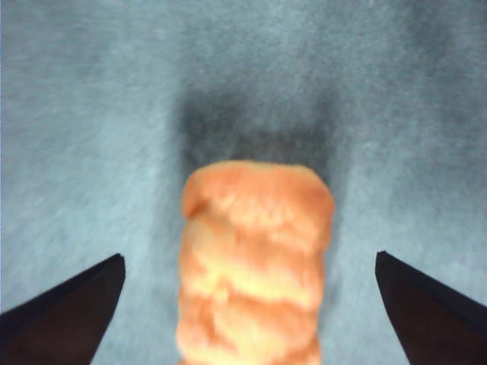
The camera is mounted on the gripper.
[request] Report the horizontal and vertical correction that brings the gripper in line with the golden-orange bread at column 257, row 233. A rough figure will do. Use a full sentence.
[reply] The sideways and vertical offset from the gripper's axis to the golden-orange bread at column 257, row 233 is 0.00 metres to the right and 0.01 metres up.
